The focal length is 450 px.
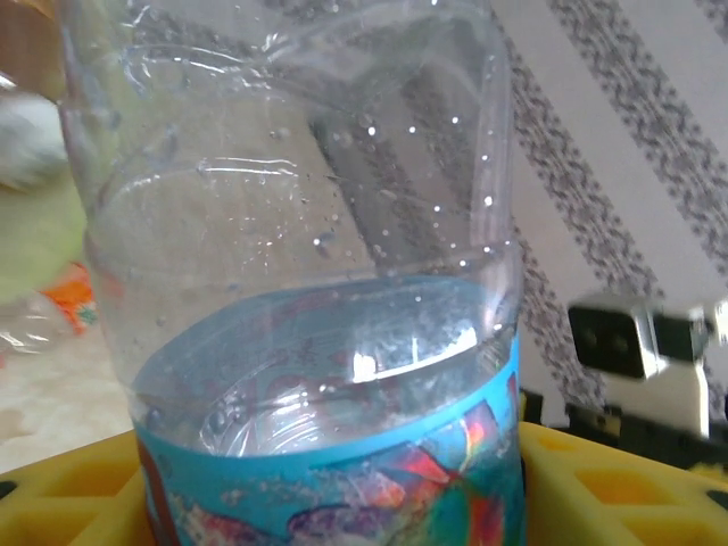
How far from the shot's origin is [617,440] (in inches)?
9.75

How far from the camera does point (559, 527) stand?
66 mm

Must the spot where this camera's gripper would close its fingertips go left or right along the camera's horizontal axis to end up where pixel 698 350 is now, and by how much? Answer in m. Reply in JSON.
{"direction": "right", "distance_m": 0.169}

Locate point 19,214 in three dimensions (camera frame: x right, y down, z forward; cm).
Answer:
(-10.9, -2.0, 14.3)

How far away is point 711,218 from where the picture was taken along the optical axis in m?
0.590

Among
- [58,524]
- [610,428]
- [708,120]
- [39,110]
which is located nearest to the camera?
[58,524]

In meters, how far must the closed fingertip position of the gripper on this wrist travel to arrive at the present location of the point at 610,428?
0.219

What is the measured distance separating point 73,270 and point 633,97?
724 mm

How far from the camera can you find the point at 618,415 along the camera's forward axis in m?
0.250

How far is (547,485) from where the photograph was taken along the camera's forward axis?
6.9 cm

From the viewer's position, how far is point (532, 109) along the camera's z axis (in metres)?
0.706

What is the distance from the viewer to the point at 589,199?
0.673 metres

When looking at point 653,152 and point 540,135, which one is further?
point 540,135

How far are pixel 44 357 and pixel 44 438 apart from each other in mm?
69

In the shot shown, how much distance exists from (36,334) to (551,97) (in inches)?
28.81

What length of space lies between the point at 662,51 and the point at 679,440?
600mm

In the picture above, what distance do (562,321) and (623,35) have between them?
42.3 centimetres

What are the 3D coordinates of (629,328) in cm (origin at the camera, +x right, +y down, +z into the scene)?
(14.1, 2.6, 22.8)

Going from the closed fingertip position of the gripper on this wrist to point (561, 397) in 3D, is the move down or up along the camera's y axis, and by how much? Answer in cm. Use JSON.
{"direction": "down", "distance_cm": 16.4}

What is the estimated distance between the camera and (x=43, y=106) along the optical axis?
0.494 ft

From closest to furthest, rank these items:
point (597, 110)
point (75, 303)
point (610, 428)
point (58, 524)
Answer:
point (58, 524), point (610, 428), point (75, 303), point (597, 110)

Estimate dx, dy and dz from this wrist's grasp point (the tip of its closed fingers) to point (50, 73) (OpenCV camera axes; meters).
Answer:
(-0.112, -0.108, 0.067)

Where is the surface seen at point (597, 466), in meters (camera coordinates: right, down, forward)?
(0.038, 0.030, 0.070)

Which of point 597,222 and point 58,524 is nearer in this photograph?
point 58,524

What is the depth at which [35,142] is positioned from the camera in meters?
0.147

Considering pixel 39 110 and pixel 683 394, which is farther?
pixel 683 394

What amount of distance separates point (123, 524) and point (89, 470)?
0.063 ft
